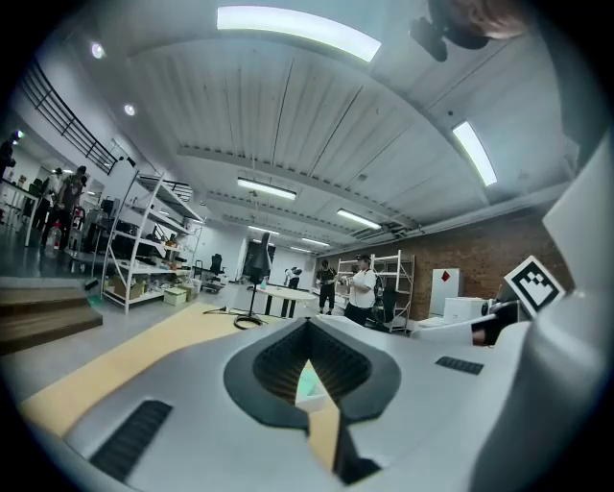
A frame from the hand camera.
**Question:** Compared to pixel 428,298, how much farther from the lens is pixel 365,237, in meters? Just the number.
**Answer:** 1.89

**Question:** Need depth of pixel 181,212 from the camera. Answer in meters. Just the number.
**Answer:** 2.88

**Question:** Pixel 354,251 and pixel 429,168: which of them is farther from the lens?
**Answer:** pixel 354,251

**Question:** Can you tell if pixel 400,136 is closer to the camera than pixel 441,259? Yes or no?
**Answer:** yes

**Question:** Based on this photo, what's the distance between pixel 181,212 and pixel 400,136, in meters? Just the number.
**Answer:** 4.58

